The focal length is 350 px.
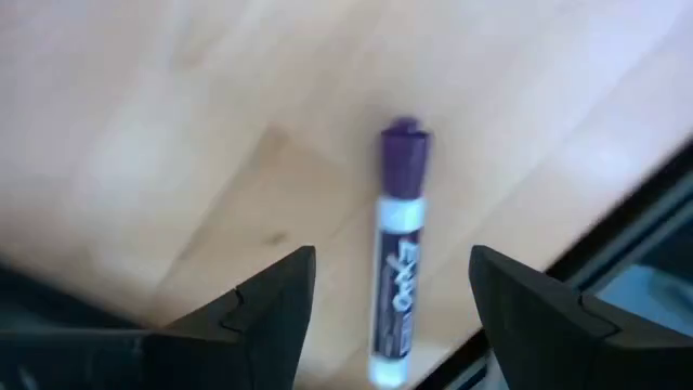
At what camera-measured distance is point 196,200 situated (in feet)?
0.45

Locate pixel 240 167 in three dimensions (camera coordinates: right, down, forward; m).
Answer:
(-0.041, -0.012, 0.132)

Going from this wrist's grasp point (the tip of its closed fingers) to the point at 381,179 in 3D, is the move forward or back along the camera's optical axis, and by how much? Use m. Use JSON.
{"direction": "forward", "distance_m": 0.026}

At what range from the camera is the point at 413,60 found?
4.68 inches

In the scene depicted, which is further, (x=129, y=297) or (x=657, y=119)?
(x=129, y=297)

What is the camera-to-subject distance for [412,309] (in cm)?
14.9

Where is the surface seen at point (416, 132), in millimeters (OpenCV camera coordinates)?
(23, -23, 121)

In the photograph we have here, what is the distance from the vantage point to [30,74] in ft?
0.38

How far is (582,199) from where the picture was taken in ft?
0.47

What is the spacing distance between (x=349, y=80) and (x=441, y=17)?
3.6cm

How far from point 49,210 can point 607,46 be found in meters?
0.21

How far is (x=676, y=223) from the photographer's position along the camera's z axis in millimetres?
144

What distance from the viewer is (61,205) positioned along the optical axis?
135 mm

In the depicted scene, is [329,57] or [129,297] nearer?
[329,57]

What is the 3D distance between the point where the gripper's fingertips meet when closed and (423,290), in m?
0.06

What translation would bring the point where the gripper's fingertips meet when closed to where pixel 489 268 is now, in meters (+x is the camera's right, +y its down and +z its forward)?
(0.024, -0.002, -0.024)

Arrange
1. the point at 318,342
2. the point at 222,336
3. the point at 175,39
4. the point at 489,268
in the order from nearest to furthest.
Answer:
the point at 222,336
the point at 489,268
the point at 175,39
the point at 318,342

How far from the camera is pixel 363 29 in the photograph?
114 millimetres

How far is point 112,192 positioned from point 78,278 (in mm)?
47

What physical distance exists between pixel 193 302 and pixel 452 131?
13.1 centimetres

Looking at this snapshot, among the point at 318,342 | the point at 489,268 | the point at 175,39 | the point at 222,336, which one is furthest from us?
the point at 318,342

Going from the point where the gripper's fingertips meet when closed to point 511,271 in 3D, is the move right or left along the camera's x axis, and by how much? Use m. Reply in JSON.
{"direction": "right", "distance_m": 0.028}

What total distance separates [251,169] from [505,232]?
10.7cm

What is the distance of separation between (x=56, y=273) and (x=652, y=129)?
0.809 ft

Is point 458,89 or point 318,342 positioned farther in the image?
point 318,342

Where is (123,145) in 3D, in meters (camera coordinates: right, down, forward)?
(-0.082, -0.019, 0.127)

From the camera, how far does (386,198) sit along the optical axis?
0.13 m
